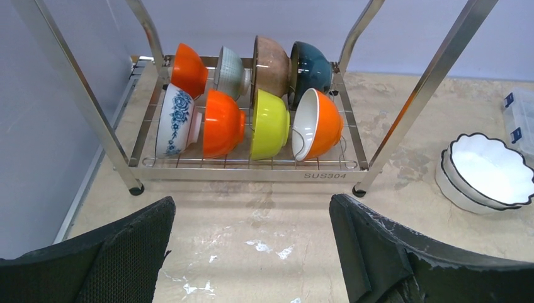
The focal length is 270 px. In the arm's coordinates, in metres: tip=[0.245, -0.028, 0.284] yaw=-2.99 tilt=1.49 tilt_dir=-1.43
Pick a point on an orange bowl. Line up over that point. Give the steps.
Orange bowl: pixel (225, 117)
Going straight down, the gripper lands at: (251, 297)
Error right in the picture ≈ -0.048 m
Error up in the picture ≈ 0.212 m
Picture right, in the arm's axes = (cos(yaw), sin(yaw)) = (cos(-2.99), sin(-2.99)) = (-0.989, -0.151)
Picture up, in the arm's axes = (-sin(yaw), cos(yaw)) = (0.151, -0.989)
Move = error right · picture right + error up · picture up = -0.048 · (-0.989, -0.151) + 0.212 · (0.151, -0.989) = (0.079, -0.202) m
Target = tip + move = (0.245, -0.028) + (0.079, -0.202) = (0.324, -0.230) m
Distance to move = √(0.079² + (-0.202)²) = 0.217 m
Already lined up (within 0.02 m)? 0.217 ≥ 0.02, so no
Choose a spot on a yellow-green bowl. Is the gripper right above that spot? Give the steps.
Yellow-green bowl: pixel (271, 113)
Going straight down, the gripper lands at: (251, 297)
Error right in the picture ≈ 0.019 m
Error up in the picture ≈ 0.213 m
Picture right, in the arm's axes = (cos(yaw), sin(yaw)) = (cos(-2.99), sin(-2.99)) = (-0.989, -0.151)
Picture up, in the arm's axes = (-sin(yaw), cos(yaw)) = (0.151, -0.989)
Move = error right · picture right + error up · picture up = 0.019 · (-0.989, -0.151) + 0.213 · (0.151, -0.989) = (0.013, -0.214) m
Target = tip + move = (0.245, -0.028) + (0.013, -0.214) = (0.258, -0.242) m
Distance to move = √(0.013² + (-0.214)²) = 0.214 m
Lined up (within 0.02 m)? 0.214 ≥ 0.02, so no
